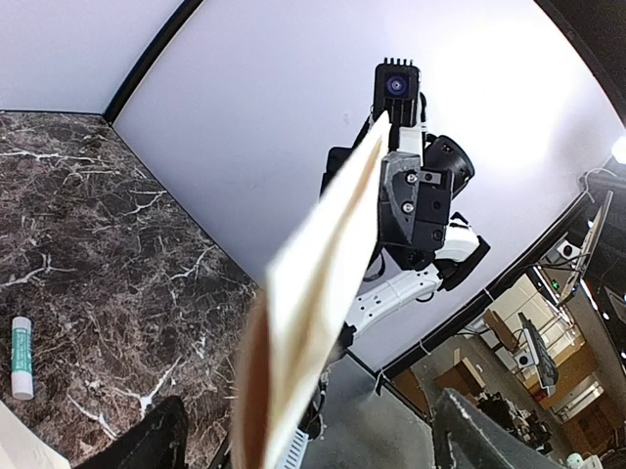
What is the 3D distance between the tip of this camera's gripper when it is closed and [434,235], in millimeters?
179

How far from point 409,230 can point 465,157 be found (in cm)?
13.6

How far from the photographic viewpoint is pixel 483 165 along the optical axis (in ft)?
2.124

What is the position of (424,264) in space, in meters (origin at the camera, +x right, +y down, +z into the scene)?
(0.137, 0.033, 0.370)

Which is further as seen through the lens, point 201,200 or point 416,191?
point 201,200

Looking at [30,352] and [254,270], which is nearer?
[30,352]

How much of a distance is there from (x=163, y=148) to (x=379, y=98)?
2.323ft

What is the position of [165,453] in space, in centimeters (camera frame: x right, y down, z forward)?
(-3.7, 5.9, 7.2)

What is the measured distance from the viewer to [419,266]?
1.207ft

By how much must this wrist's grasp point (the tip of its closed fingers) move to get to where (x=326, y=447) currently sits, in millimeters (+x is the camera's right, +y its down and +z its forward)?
(34, 310, 405)

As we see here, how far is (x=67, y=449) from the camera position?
9.00 inches

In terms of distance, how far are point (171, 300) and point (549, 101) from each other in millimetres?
867

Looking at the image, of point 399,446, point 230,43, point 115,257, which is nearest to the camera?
point 115,257

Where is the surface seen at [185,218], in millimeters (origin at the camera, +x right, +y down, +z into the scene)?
(-263, -39, 710)

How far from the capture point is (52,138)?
1.714 feet

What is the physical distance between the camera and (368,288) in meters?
0.661

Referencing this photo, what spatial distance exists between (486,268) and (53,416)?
2.703ft

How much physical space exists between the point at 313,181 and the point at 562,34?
0.709 m

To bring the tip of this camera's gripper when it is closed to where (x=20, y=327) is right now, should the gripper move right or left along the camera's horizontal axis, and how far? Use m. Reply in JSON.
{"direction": "left", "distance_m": 0.305}

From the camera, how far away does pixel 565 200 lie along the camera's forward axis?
61.5 centimetres

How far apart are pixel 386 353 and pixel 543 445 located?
3.542 m

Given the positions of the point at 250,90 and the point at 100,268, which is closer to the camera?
the point at 100,268

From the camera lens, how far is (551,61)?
545 mm

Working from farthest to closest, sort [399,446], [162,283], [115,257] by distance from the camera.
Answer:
[399,446] > [162,283] > [115,257]

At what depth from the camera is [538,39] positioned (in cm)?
54.0

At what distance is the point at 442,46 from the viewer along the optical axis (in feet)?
1.982

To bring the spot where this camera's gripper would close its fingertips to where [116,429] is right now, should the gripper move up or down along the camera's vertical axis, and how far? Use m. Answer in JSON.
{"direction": "down", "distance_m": 0.160}
